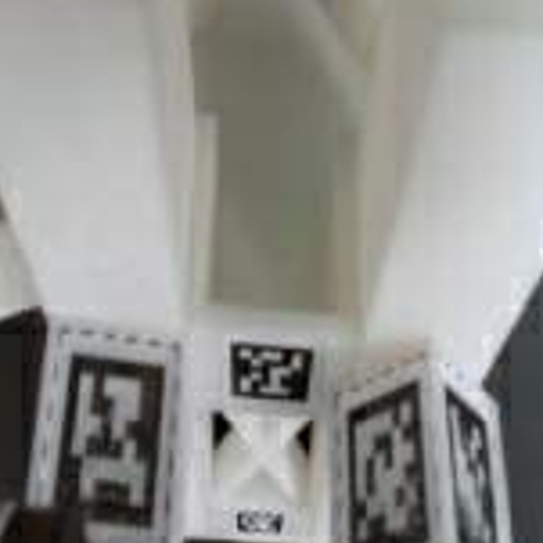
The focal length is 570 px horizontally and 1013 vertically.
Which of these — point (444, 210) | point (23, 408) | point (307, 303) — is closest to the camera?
point (444, 210)

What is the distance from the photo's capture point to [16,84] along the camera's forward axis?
105mm

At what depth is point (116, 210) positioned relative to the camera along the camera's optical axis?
12.7cm

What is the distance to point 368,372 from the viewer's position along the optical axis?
0.167 meters

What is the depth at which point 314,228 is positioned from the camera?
0.184 metres

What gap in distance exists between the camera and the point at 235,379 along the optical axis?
0.567 feet

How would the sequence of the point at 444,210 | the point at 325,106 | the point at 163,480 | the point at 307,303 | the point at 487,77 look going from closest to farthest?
1. the point at 487,77
2. the point at 444,210
3. the point at 163,480
4. the point at 307,303
5. the point at 325,106

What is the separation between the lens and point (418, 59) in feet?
0.353

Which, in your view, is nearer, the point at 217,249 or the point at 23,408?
the point at 217,249

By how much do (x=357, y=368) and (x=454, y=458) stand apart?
31mm

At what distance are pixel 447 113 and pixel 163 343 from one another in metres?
0.088

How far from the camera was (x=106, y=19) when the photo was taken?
0.095 metres

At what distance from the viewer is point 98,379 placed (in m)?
0.155

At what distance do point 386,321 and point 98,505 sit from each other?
79 millimetres

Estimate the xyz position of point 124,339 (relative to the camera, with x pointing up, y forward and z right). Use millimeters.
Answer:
(-11, 159, -41)

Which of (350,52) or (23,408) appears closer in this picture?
(350,52)

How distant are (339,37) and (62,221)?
0.112 meters

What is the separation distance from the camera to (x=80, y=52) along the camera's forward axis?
10.0 cm

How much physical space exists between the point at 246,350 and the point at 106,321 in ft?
0.128

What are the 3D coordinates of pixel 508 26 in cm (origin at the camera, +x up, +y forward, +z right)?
(2.3, 9.4, 4.0)

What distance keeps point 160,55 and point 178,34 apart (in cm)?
2.2

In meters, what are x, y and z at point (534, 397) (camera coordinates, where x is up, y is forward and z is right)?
(-0.032, 0.256, 0.119)

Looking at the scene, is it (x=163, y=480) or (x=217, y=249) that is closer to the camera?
(x=163, y=480)
